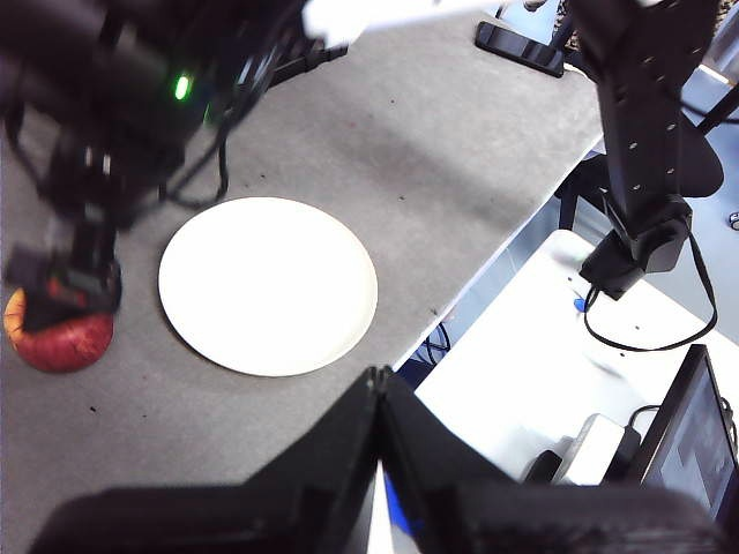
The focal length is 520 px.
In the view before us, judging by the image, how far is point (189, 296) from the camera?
472 mm

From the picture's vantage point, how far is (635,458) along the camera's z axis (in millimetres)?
368

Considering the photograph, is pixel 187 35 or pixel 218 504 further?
pixel 187 35

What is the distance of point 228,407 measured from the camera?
1.421 ft

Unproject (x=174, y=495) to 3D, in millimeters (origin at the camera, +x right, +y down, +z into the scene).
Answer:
(-22, 23, 56)

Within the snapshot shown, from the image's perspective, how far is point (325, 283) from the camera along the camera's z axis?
51.6 centimetres

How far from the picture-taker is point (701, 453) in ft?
1.417

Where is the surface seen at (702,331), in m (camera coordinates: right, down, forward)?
(0.294, 0.049, 0.478)

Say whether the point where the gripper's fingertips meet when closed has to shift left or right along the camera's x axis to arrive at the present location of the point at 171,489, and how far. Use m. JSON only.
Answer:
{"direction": "left", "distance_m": 0.023}

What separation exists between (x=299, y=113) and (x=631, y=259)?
429 millimetres

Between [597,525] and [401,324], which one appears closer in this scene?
[597,525]

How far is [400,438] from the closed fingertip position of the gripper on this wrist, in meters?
0.031

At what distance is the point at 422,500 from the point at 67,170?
30.9cm

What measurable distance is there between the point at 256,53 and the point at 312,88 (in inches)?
17.35

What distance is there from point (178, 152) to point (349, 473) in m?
0.267

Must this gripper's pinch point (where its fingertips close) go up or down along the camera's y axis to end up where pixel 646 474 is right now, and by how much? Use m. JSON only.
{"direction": "down", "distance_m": 0.103}

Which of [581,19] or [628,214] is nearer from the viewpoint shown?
[581,19]

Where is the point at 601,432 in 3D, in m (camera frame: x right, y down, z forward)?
(0.160, 0.111, 0.379)

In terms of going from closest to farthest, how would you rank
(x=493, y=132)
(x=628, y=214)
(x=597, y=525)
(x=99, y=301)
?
(x=597, y=525) < (x=99, y=301) < (x=628, y=214) < (x=493, y=132)

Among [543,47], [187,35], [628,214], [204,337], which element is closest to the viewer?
[187,35]

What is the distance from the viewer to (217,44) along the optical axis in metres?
0.265

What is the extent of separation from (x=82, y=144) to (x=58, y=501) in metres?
0.251

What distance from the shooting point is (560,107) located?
0.830 m

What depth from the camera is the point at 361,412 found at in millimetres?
103

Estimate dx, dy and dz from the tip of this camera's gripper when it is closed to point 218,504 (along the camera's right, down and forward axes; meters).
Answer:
(-0.018, -0.006, -0.068)

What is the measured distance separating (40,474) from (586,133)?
79.3 centimetres

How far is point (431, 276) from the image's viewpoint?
22.29 inches
